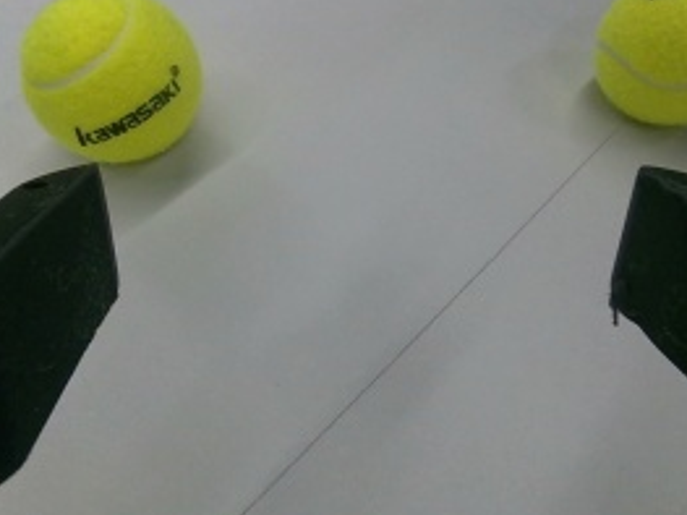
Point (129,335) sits 19.3 cm from the camera.
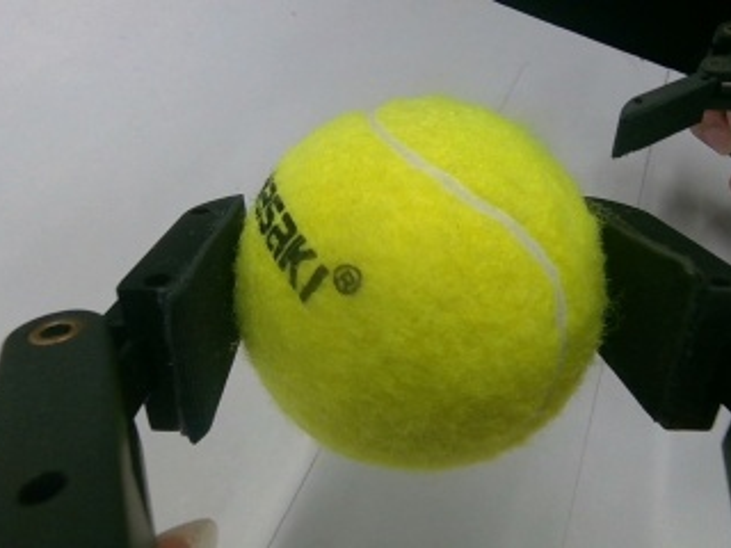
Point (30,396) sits 6.1 cm from the camera.
